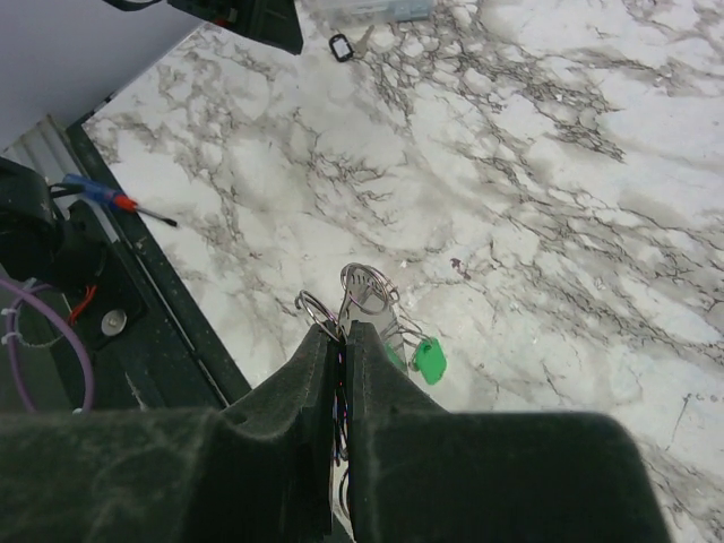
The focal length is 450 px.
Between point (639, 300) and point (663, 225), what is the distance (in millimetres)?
68

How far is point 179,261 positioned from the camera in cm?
47.0

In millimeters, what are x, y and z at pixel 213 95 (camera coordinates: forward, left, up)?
(555, 192, 226)

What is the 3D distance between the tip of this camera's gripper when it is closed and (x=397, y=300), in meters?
0.241

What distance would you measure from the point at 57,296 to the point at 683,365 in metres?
0.606

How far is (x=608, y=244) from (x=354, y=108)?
0.292 metres

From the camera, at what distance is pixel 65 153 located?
591mm

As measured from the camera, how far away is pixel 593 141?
0.397 meters

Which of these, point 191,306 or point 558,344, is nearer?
point 558,344

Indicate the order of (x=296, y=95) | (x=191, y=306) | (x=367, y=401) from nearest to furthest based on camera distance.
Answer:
1. (x=367, y=401)
2. (x=191, y=306)
3. (x=296, y=95)

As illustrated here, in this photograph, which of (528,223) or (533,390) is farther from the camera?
(528,223)

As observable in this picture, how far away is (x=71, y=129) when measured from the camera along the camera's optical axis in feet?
2.043

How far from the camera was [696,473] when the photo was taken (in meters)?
0.290

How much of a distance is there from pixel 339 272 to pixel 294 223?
7.7cm

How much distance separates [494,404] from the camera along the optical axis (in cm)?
33.8

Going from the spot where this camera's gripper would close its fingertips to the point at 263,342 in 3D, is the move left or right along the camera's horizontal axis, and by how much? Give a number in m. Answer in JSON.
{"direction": "left", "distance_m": 0.089}

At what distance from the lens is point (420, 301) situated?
384mm

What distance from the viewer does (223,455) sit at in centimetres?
4.2

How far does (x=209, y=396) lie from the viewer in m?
0.404

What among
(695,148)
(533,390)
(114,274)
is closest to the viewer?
(533,390)

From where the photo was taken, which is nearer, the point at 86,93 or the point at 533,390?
the point at 533,390

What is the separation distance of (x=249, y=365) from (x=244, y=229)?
0.145 m

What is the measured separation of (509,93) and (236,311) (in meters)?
0.345

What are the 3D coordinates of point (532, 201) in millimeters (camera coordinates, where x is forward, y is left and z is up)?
(391, -148, 64)

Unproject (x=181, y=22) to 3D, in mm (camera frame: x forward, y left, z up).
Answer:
(648, 272, 373)

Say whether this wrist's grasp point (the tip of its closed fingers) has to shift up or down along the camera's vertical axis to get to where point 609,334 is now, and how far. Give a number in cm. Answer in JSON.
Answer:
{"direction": "down", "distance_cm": 2.6}

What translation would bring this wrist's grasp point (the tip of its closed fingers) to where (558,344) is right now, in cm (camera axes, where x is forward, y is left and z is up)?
(19.3, -15.5, -3.4)
